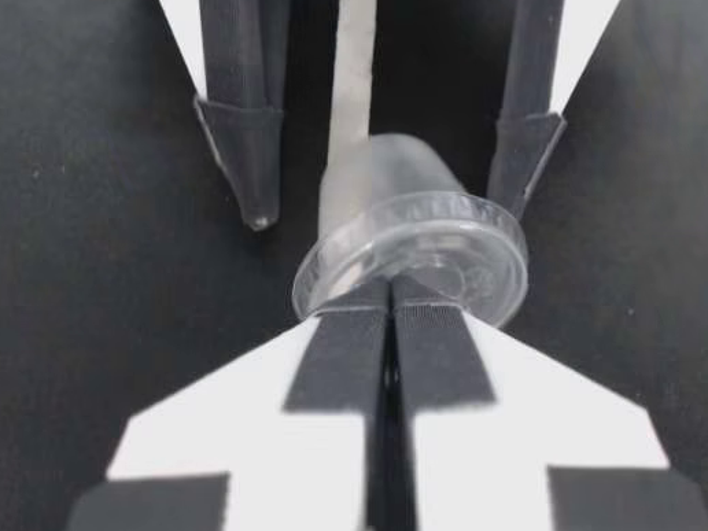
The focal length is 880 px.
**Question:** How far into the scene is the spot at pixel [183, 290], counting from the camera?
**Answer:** 19 centimeters.

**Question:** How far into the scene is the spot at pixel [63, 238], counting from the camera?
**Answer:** 19 centimeters.

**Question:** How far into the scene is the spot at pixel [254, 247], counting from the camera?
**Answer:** 19 centimeters.

